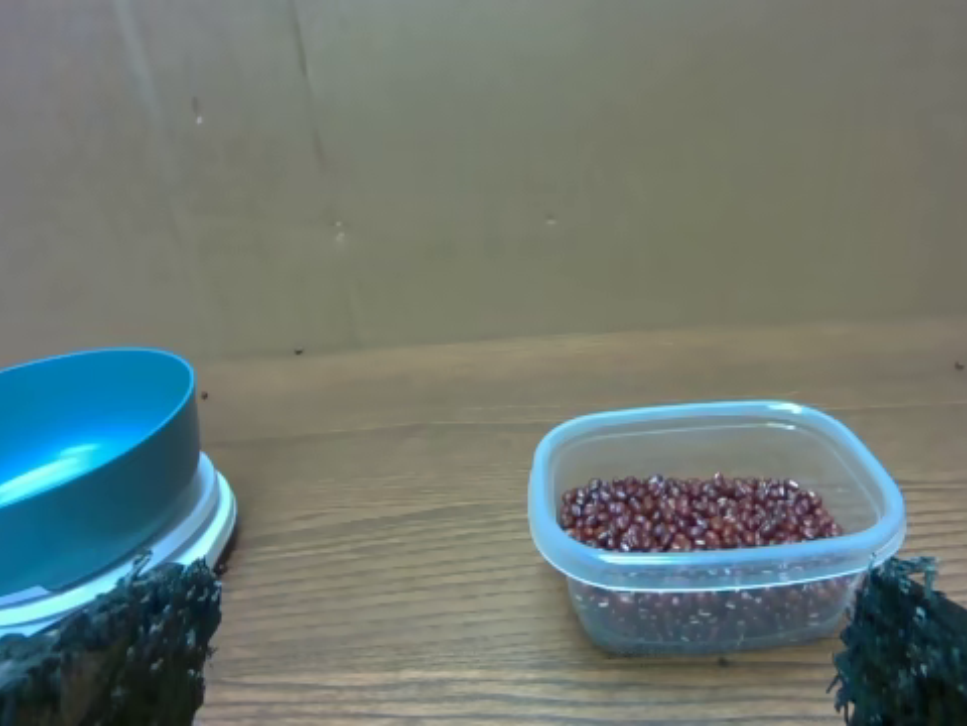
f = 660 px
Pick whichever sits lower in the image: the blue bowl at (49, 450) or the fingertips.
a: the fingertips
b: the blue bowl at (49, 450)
a
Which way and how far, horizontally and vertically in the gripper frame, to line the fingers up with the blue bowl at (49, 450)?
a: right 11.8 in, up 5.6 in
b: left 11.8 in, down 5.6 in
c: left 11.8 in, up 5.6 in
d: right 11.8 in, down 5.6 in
b
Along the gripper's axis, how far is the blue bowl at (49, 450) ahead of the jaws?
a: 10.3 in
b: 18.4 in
a
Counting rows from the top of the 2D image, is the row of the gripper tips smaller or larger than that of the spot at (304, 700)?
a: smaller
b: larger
a
